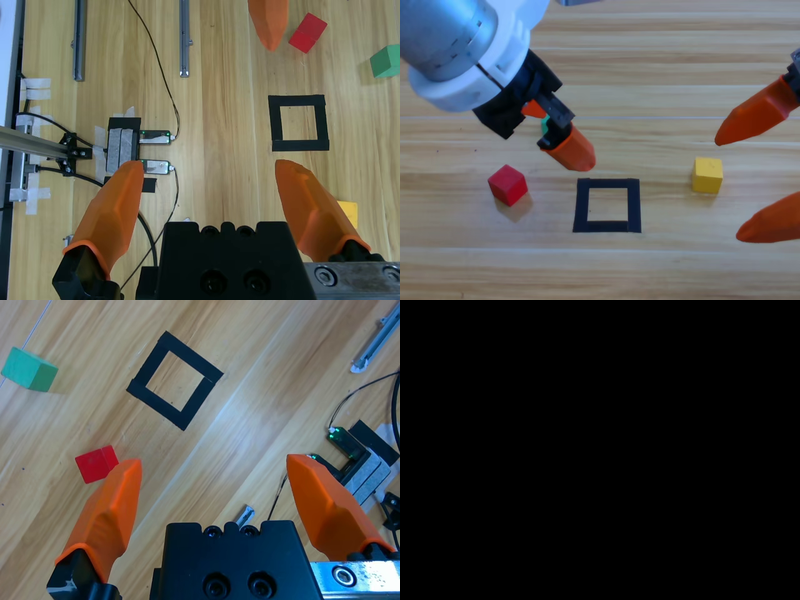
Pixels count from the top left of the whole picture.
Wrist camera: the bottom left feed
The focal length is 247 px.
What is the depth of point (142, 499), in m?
0.38
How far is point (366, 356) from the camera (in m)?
0.34
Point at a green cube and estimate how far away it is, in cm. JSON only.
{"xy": [28, 370], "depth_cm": 31.4}
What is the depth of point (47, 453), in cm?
37.0
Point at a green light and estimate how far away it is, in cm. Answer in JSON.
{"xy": [350, 447], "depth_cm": 35.7}
